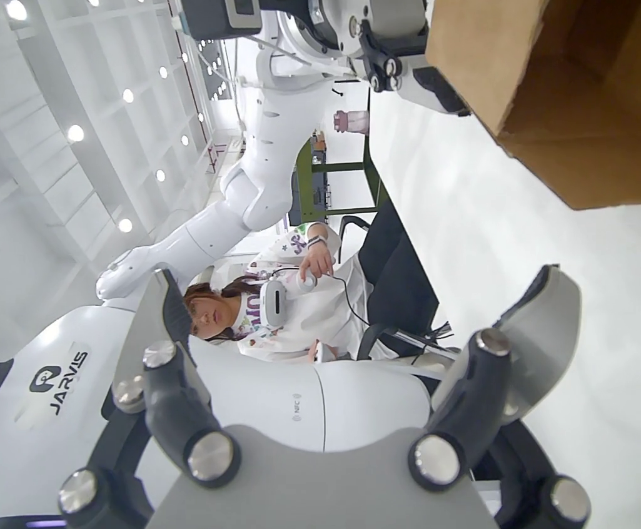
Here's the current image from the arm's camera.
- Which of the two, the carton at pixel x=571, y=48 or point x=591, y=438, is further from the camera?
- I'd go with point x=591, y=438.
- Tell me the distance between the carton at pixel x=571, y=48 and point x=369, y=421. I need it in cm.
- Around 45.0 centimeters, point to point.
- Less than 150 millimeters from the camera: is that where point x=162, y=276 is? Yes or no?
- Yes
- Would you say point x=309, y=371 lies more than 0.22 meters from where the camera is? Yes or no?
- Yes
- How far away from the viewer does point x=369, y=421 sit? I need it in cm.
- Around 42.5 centimeters.
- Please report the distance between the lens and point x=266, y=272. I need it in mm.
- Depth: 1021 millimeters.
